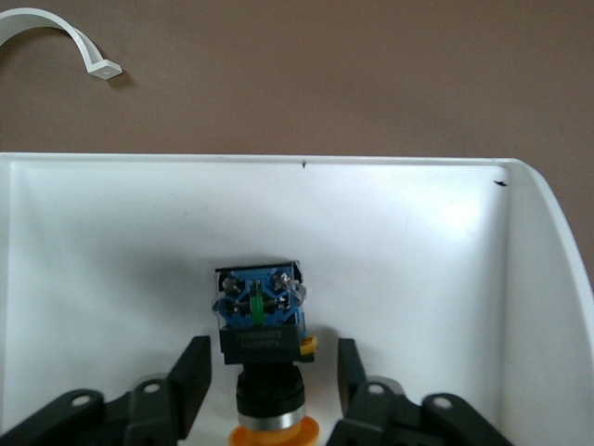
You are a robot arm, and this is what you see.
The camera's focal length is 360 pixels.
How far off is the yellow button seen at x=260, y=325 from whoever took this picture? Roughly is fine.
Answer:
0.15 m
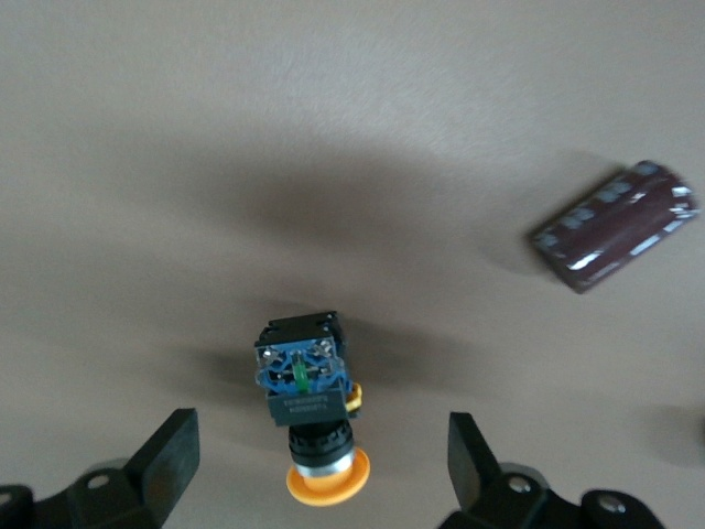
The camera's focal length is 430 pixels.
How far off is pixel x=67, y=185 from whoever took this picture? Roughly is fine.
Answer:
0.18 m
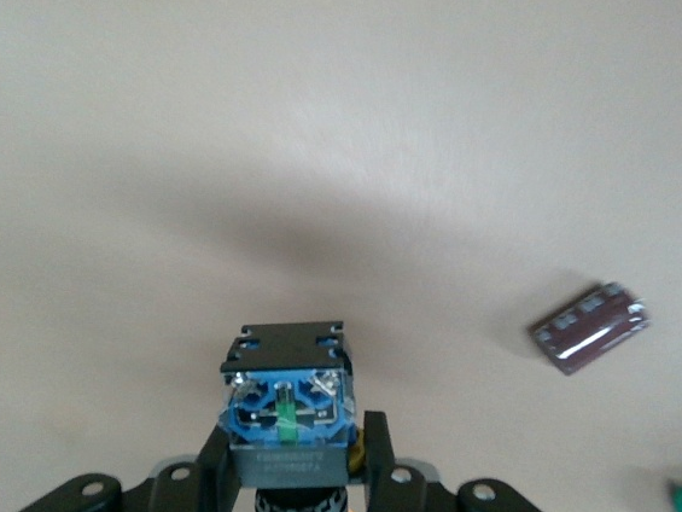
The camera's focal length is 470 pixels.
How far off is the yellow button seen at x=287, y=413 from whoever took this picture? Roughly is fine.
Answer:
0.13 m
